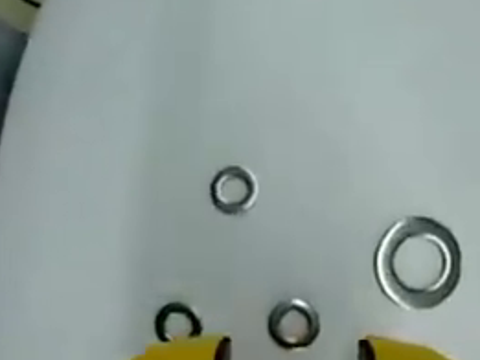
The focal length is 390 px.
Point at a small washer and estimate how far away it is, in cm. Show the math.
Pixel: (302, 309)
Opposite edges: (269, 325), (319, 325)
Apparent span = 319 - 269 = 50 px
Real span: about 1.8 cm
Depth = focal length * real span / apparent span = 390 * 1.8 / 50 = 14.0 cm
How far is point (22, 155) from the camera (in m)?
0.162
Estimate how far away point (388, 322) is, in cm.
13.2
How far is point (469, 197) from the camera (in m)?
0.146
